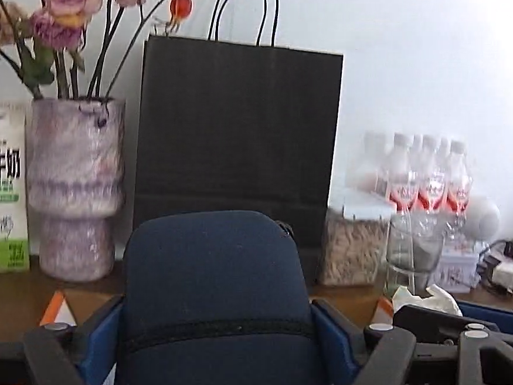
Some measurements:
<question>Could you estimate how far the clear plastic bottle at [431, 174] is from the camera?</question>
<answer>I'd say 67.3 centimetres.</answer>
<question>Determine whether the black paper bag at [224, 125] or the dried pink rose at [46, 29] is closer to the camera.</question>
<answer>It's the dried pink rose.</answer>
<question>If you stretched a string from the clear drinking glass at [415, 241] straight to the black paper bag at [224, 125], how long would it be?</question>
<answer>That's roughly 33.3 centimetres.</answer>
